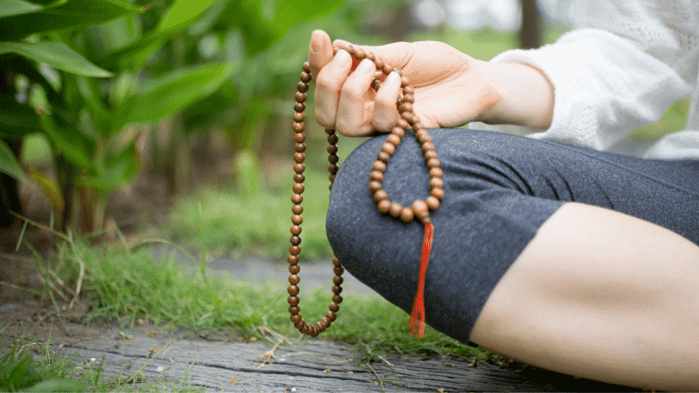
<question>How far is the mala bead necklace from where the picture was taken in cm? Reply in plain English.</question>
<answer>Roughly 40.0 cm.</answer>
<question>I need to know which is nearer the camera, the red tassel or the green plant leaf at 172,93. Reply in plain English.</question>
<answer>the red tassel</answer>
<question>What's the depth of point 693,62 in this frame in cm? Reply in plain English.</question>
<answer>Maybe 54.2 cm.</answer>
